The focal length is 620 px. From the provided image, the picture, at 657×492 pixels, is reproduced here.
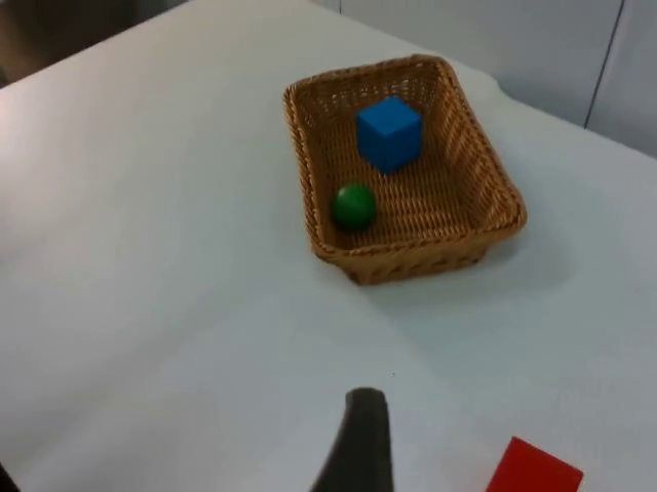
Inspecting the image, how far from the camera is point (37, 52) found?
131.2 centimetres

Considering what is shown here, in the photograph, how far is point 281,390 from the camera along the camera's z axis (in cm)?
51.3

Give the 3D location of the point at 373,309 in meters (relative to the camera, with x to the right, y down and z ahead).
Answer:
(0.041, 0.041, 0.566)

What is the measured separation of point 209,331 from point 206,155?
25.7 cm

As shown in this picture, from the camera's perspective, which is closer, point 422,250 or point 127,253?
point 422,250

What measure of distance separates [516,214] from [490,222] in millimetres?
45

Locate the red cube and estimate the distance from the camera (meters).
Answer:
[535,468], 0.409 meters

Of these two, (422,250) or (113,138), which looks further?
(113,138)

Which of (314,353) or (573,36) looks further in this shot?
(573,36)

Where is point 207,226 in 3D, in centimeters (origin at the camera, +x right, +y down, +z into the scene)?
(-12.4, -3.9, 64.8)

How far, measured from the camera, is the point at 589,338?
0.54 meters

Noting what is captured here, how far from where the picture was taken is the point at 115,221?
25.87 inches

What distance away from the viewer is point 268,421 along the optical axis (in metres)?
0.49

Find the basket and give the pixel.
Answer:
[411,261]

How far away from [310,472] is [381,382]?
9.4 centimetres

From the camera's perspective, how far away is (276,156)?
72.2 centimetres

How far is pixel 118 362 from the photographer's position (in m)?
0.54

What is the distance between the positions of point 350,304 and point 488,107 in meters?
0.35

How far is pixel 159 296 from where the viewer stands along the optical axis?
0.59 m
